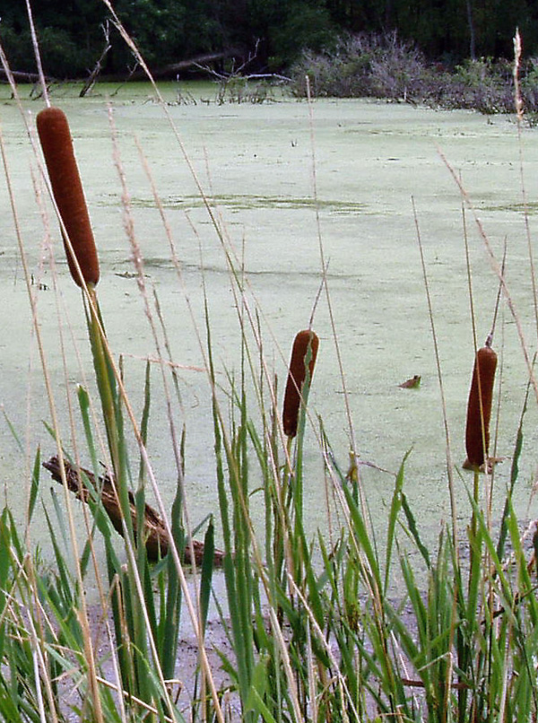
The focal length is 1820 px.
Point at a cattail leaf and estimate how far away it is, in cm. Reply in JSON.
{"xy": [206, 571], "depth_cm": 213.5}
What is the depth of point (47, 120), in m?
1.906
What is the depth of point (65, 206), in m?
1.929
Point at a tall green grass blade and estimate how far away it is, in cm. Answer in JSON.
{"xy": [394, 519], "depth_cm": 224.9}
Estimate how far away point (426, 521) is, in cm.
335.2
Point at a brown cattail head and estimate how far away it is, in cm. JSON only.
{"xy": [69, 194], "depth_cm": 191.6}
